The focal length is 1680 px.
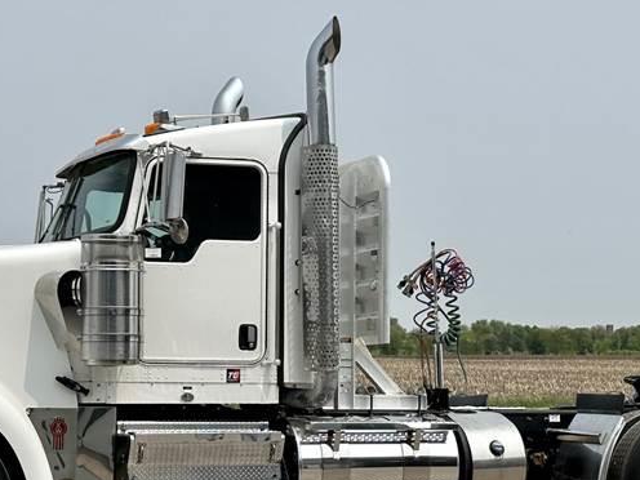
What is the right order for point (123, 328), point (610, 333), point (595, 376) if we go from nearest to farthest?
1. point (123, 328)
2. point (595, 376)
3. point (610, 333)

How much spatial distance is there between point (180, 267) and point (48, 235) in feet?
4.85

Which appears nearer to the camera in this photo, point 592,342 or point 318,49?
point 318,49

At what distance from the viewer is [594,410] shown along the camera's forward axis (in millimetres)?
13454

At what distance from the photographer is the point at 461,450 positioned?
41.4 ft

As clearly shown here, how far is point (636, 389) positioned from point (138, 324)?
179 inches

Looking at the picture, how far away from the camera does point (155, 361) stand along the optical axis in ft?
39.2

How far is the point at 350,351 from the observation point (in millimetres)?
12598

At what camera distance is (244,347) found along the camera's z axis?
40.0 ft

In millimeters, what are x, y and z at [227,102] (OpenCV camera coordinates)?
(-714, -1064, 12972)

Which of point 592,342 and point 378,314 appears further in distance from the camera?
point 592,342

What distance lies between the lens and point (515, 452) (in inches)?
504

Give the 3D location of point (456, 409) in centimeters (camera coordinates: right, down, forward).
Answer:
(108, 135, 1332)

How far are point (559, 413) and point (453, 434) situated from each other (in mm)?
1266

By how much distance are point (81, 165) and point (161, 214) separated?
1303 millimetres

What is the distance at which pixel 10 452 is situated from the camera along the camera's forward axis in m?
11.3

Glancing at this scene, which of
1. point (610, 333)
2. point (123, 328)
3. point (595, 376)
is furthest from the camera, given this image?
point (610, 333)

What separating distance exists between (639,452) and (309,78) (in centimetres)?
375

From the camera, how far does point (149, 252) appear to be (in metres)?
12.0

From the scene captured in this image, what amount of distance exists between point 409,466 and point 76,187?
330 centimetres

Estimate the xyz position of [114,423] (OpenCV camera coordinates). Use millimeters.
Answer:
(-1448, 1293, 11818)

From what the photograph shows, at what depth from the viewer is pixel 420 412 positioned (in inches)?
513

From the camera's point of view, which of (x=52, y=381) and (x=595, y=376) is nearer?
(x=52, y=381)
